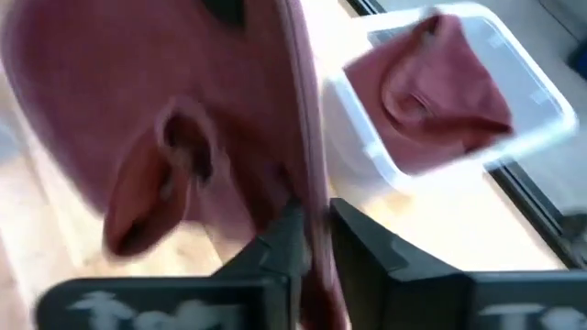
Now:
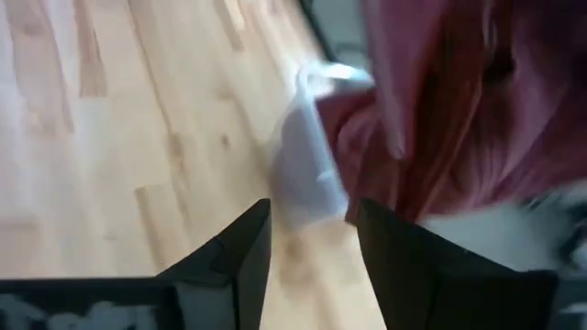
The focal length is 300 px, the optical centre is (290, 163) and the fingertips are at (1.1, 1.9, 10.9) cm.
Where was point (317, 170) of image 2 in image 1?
[365, 147]
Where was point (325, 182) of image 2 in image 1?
[375, 159]
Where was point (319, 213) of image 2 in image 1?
[376, 189]
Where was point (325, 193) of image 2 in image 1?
[378, 170]
